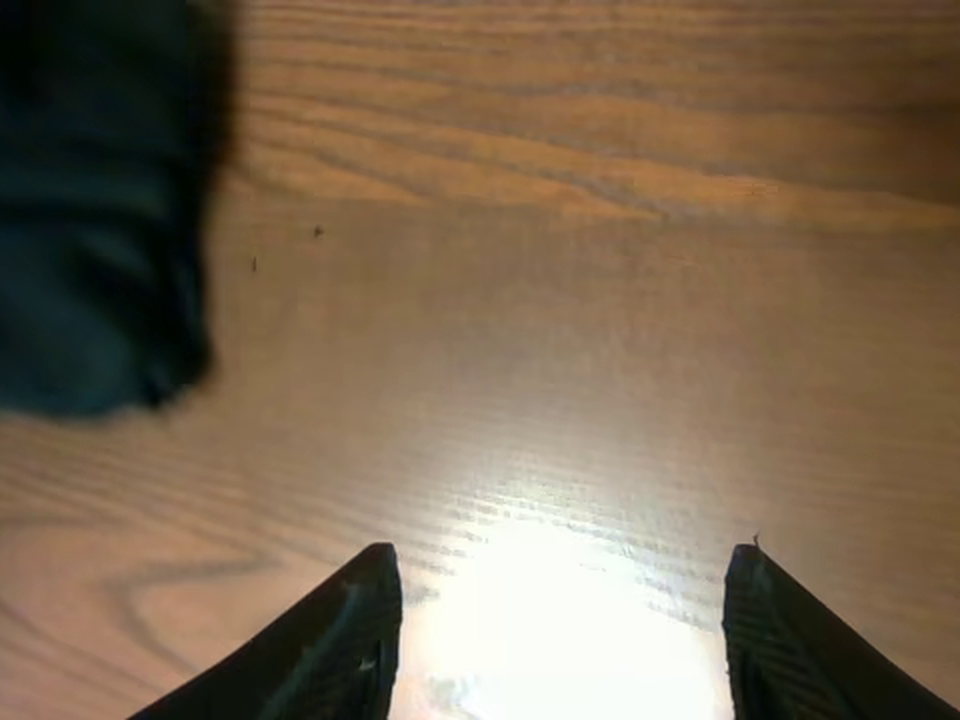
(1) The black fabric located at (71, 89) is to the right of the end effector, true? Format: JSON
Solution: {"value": false}
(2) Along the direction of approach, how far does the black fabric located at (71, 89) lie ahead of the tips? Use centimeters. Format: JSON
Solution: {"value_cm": 28.3}
